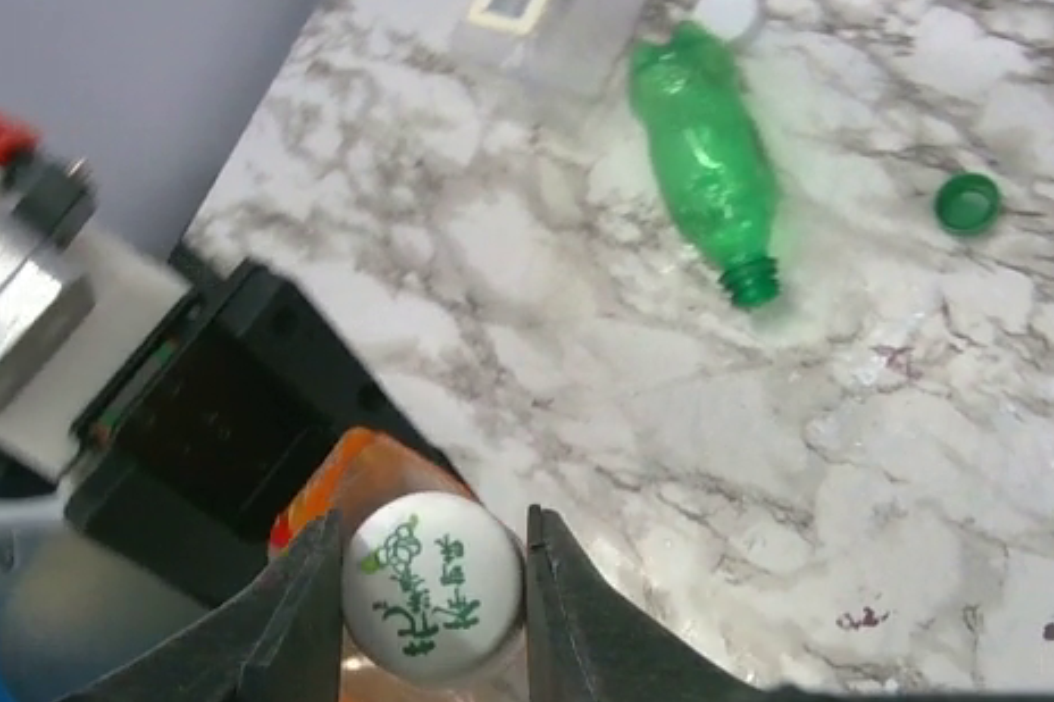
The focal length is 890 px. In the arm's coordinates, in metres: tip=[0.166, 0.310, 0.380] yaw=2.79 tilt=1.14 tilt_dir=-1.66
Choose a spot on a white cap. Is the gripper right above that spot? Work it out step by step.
White cap: pixel (430, 582)
Going straight down, the gripper lands at: (442, 534)
Gap right in the image: about 0.006 m
Gap up in the image: about -0.008 m
Image right, in the arm's axes = (cos(yaw), sin(yaw)) = (cos(2.79), sin(2.79)) = (-0.939, 0.344)
Image up, in the arm's axes = (-sin(yaw), cos(yaw)) = (-0.344, -0.939)
Move = gap right * image right + gap up * image up = 0.006 * (-0.939, 0.344) + (-0.008) * (-0.344, -0.939) = (-0.003, 0.010) m
Target = tip + move = (0.166, 0.310) + (-0.003, 0.010) = (0.163, 0.320) m
Distance to move = sqrt((-0.003)^2 + 0.010^2) = 0.010 m
Lined up (within 0.02 m)? 0.010 < 0.02, so yes
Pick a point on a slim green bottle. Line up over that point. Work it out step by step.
Slim green bottle: pixel (709, 160)
Going straight down, the gripper lands at: (442, 534)
Gap right in the image: about -0.031 m (measured parallel to the ground, though from here the point appears right of the landing spot)
Gap up in the image: about 0.215 m
Image right, in the arm's axes = (cos(yaw), sin(yaw)) = (cos(2.79), sin(2.79)) = (-0.939, 0.344)
Image up, in the arm's axes = (-sin(yaw), cos(yaw)) = (-0.344, -0.939)
Move = gap right * image right + gap up * image up = -0.031 * (-0.939, 0.344) + 0.215 * (-0.344, -0.939) = (-0.045, -0.213) m
Target = tip + move = (0.166, 0.310) + (-0.045, -0.213) = (0.121, 0.097) m
Distance to move = sqrt((-0.045)^2 + (-0.213)^2) = 0.218 m
Already lined up (within 0.02 m)? 0.218 >= 0.02, so no
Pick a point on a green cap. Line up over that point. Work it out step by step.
Green cap: pixel (968, 205)
Going straight down, the gripper lands at: (442, 534)
Gap right in the image: about 0.085 m
Gap up in the image: about 0.179 m
Image right, in the arm's axes = (cos(yaw), sin(yaw)) = (cos(2.79), sin(2.79)) = (-0.939, 0.344)
Image up, in the arm's axes = (-sin(yaw), cos(yaw)) = (-0.344, -0.939)
Move = gap right * image right + gap up * image up = 0.085 * (-0.939, 0.344) + 0.179 * (-0.344, -0.939) = (-0.141, -0.139) m
Target = tip + move = (0.166, 0.310) + (-0.141, -0.139) = (0.025, 0.171) m
Distance to move = sqrt((-0.141)^2 + (-0.139)^2) = 0.198 m
Already lined up (within 0.02 m)? 0.198 >= 0.02, so no
